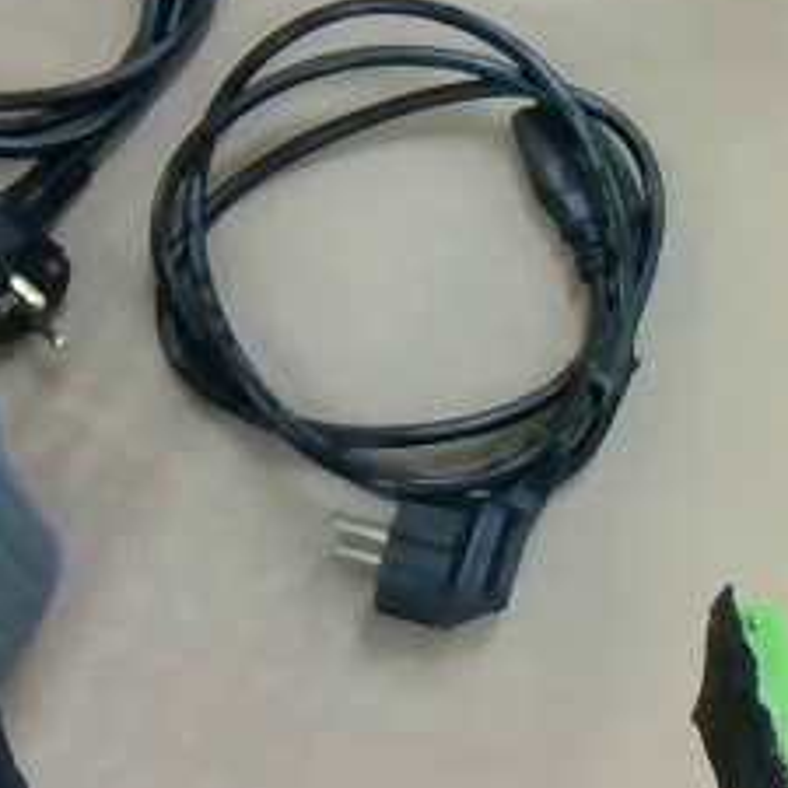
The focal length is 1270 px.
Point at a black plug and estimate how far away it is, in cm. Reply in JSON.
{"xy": [443, 558], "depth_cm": 33.6}
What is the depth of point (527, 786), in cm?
35.0
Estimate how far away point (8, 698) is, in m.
0.350
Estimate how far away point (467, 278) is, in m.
0.395
